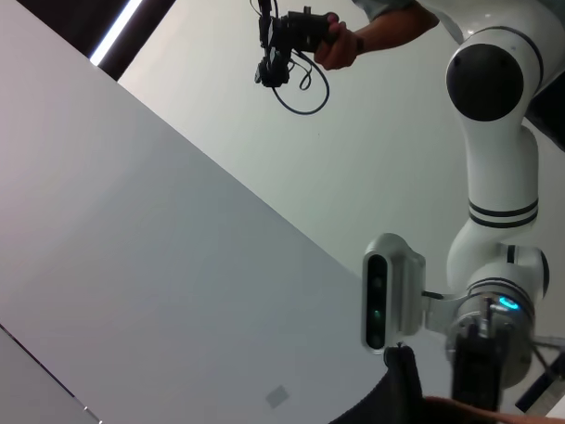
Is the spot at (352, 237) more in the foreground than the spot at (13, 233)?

No.

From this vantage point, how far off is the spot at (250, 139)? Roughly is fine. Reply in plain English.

From where the picture was taken, the spot at (250, 139) is about 2.2 meters away.

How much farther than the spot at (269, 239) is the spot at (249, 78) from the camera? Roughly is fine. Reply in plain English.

Relative to the camera, the spot at (249, 78) is deeper than the spot at (269, 239) by 1.4 meters.

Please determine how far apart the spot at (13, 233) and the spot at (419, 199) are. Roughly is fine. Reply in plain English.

The estimated distance from the spot at (419, 199) to the spot at (13, 233) is 1.5 meters.

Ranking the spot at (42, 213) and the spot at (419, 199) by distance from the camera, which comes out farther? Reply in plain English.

Of the spot at (42, 213) and the spot at (419, 199), the one with the larger depth is the spot at (419, 199).

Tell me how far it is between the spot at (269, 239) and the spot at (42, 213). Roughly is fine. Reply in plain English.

The real-world distance between the spot at (269, 239) and the spot at (42, 213) is approximately 0.4 meters.

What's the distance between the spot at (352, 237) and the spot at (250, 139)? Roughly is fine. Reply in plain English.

The distance of the spot at (352, 237) from the spot at (250, 139) is about 0.5 meters.

